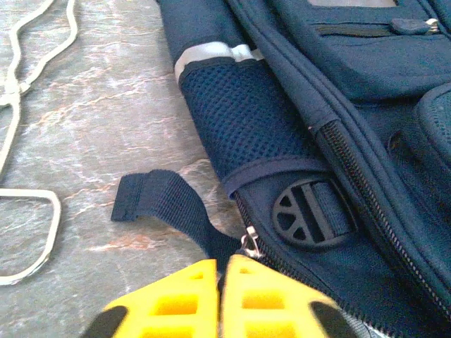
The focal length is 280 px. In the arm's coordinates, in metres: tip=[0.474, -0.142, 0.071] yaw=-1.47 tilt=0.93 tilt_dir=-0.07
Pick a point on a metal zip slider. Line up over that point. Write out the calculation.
Metal zip slider: at (248, 243)
Spot straight below the gripper: (203, 284)
Gap right in the image ≈ 0.015 m
Gap up in the image ≈ 0.015 m
Image right, in the arm's axes = (cos(yaw), sin(yaw)) = (cos(-1.47), sin(-1.47)) = (0.101, -0.995)
Image up, in the arm's axes = (-sin(yaw), cos(yaw)) = (0.995, 0.101)
Move = gap right · image right + gap up · image up = 0.015 · (0.101, -0.995) + 0.015 · (0.995, 0.101) = (0.016, -0.013) m
New position = tip + move = (0.474, -0.142) + (0.016, -0.013) = (0.490, -0.155) m
Length of the move = √(0.016² + (-0.013)²) = 0.021 m
Lined up before the move (within 0.02 m)? 0.021 ≥ 0.02, so no
